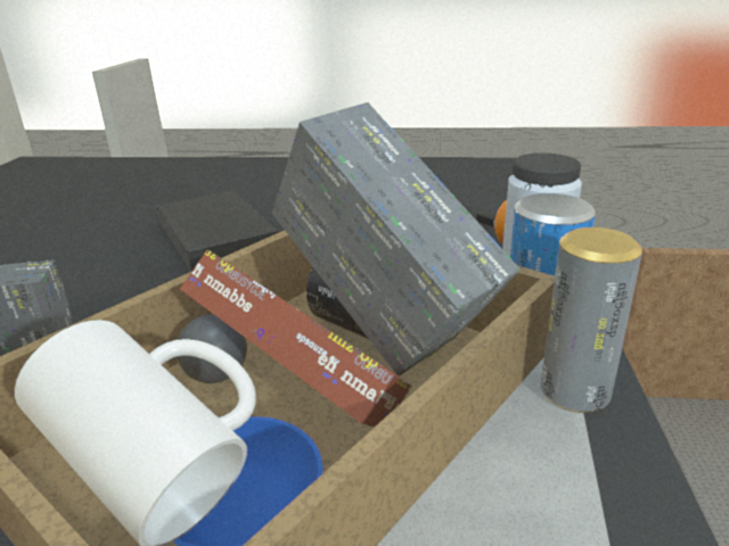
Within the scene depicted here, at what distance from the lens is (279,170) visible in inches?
40.05

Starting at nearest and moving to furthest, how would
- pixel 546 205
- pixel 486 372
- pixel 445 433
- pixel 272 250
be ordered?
pixel 445 433 → pixel 486 372 → pixel 546 205 → pixel 272 250

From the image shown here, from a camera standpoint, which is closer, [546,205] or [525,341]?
[525,341]

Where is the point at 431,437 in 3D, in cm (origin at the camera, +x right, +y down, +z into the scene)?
(4.2, 10.3, 35.9)

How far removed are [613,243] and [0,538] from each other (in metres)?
0.435

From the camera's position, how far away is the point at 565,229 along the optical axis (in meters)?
0.464

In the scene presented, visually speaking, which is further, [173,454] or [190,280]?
[190,280]

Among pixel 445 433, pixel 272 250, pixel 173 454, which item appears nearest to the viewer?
pixel 173 454

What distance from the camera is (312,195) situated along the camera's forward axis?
398 mm

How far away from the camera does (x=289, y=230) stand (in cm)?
44.0

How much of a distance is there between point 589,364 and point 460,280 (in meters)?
0.138

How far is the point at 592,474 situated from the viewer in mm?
382

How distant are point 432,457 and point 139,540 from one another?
178mm

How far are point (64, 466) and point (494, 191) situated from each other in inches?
26.94

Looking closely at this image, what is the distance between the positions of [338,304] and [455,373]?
164 millimetres

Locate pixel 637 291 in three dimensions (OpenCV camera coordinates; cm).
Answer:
(73.9, 5.1, 155.4)

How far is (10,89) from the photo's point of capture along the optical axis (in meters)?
2.286

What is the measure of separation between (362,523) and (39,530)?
16.0cm

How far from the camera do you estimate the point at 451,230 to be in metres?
0.365

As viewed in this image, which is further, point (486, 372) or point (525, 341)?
point (525, 341)

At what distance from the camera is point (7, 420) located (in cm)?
40.0

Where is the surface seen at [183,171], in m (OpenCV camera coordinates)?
(-0.324, -0.183, 1.030)

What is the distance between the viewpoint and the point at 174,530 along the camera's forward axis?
312 millimetres
